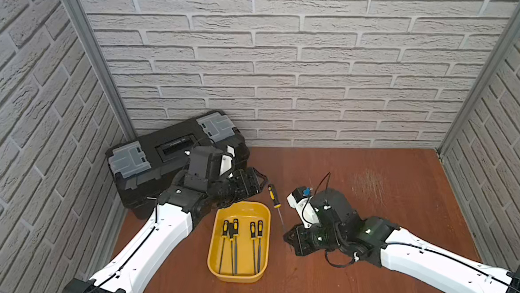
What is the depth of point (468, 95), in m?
1.067
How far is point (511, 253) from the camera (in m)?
0.915
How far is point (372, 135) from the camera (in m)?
1.222
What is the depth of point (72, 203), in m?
0.878
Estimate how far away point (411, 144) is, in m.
1.270
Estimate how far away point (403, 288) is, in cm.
89.7
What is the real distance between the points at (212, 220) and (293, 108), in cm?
48.6
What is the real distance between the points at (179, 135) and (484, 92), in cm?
98.9
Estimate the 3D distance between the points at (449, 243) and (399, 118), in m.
0.465
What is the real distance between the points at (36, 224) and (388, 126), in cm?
111.7
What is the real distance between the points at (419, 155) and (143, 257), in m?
1.081
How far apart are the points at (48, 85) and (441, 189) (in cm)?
122.7
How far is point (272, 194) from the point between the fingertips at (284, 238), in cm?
11.3
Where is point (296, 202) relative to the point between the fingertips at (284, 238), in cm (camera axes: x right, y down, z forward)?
2.5, -9.4, -6.6
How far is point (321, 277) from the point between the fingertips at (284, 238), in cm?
20.7
